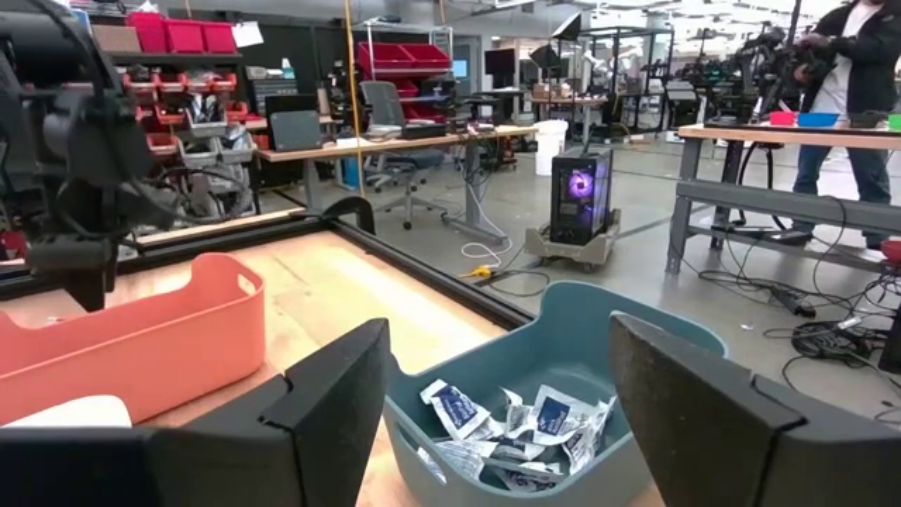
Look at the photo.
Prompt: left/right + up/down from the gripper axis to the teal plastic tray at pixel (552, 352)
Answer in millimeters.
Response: 75 to the right; 156 down

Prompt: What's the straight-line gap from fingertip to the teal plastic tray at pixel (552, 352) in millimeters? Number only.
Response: 293

